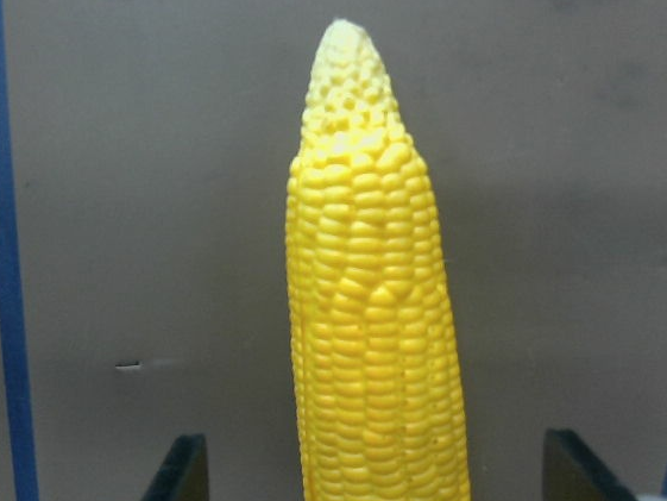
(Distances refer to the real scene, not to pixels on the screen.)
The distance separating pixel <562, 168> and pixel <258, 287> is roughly 0.104 m.
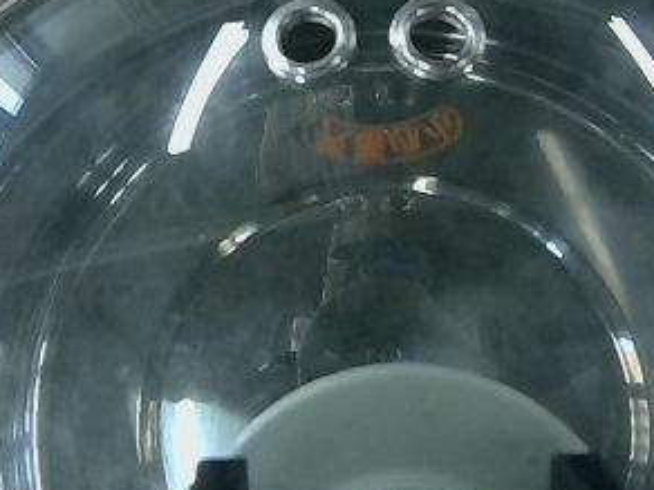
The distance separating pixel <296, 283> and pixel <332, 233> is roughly 0.016 m.
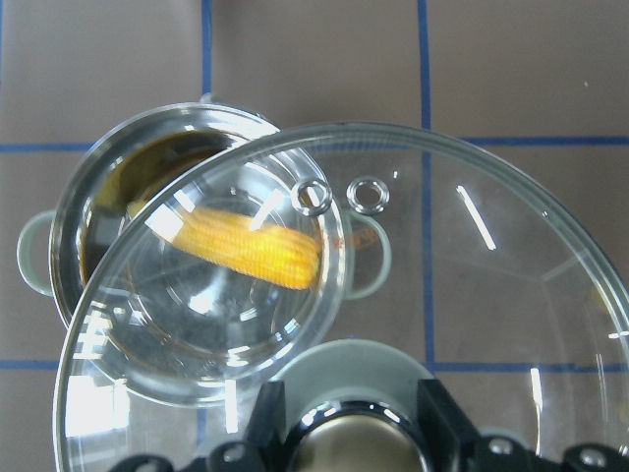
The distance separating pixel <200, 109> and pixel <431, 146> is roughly 0.223 m.
